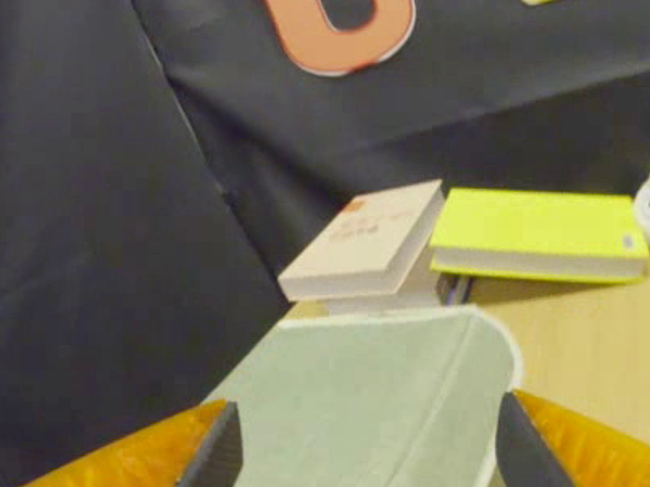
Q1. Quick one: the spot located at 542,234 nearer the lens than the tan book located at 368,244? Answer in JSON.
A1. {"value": true}

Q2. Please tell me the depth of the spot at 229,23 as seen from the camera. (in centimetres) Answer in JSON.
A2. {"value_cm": 95.8}

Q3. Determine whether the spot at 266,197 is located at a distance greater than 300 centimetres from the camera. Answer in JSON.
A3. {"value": false}

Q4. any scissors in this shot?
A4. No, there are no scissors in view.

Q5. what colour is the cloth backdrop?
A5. Black or very dark grey

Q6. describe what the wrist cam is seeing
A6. Two orange-and-grey gripper fingers frame a pale green object, with a beige book and a bright yellow book-like item behind it on a light wood surface, against a dark cloth with part of an orange shape on it.

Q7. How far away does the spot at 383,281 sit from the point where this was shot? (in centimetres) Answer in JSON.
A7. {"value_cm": 59.6}

